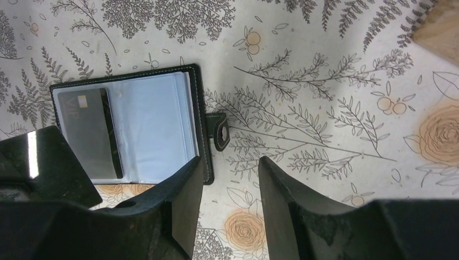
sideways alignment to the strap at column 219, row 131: left 0.9 centimeters
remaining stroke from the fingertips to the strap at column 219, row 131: 3.5 centimeters
